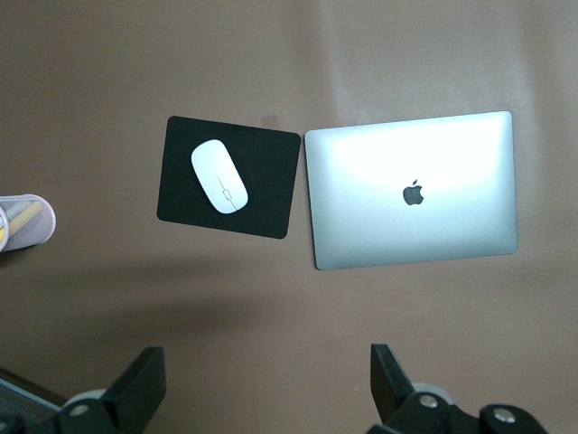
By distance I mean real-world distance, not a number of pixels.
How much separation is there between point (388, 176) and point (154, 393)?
0.447 metres

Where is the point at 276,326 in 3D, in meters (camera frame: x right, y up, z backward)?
(-0.024, -0.166, -0.550)

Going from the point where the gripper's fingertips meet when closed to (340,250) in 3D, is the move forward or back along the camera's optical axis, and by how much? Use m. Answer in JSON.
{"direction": "forward", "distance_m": 0.365}

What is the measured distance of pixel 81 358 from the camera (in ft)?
1.870

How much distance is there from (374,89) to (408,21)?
0.107m

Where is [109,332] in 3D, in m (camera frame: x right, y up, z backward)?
(-0.295, -0.180, -0.564)

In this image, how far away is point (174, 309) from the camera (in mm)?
555

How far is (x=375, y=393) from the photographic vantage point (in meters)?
0.142

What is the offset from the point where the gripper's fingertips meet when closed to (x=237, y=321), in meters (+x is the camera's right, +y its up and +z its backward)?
(-0.075, -0.096, -0.388)

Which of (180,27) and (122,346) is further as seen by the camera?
(122,346)

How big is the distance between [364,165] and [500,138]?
0.201 metres

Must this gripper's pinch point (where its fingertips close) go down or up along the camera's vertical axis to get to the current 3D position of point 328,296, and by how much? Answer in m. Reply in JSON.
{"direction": "down", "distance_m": 0.054}

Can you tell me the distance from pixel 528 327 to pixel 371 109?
0.411 metres

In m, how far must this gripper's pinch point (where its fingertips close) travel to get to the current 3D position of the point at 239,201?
0.373

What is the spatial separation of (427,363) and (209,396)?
35.4cm

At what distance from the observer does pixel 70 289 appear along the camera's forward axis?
56.0 cm

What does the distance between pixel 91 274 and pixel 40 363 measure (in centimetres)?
17.8

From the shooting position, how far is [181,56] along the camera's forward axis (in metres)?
0.520

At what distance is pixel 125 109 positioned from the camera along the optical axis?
0.531 meters

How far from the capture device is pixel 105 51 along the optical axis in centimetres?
52.4

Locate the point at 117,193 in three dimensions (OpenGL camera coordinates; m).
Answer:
(-0.271, 0.043, -0.543)

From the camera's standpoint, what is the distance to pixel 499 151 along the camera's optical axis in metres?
0.507

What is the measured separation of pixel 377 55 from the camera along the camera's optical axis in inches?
20.00

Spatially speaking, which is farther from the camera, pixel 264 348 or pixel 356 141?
pixel 264 348
